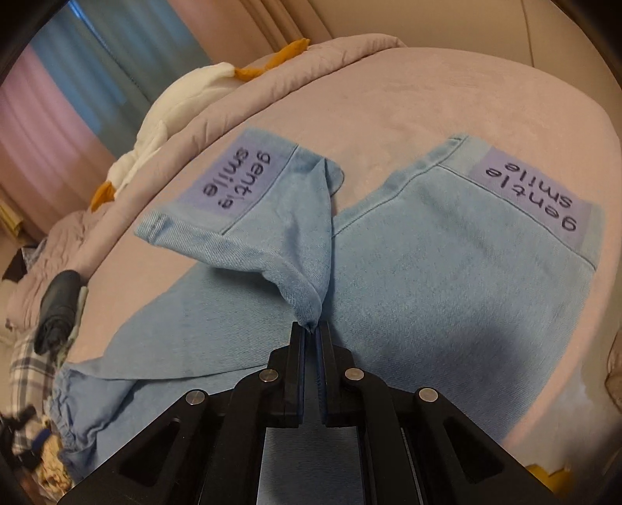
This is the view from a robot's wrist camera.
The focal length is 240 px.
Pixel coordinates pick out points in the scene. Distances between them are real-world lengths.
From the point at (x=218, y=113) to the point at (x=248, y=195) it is 49.1 cm.
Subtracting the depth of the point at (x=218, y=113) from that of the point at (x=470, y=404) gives -40.7 cm.
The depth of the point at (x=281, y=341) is 13.6 cm.
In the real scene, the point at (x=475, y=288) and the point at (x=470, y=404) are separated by 5.9 cm, point to point.
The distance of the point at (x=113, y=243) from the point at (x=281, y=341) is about 65.5 cm.
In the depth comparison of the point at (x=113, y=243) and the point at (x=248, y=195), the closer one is the point at (x=248, y=195).
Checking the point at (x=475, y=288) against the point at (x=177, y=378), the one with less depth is the point at (x=475, y=288).
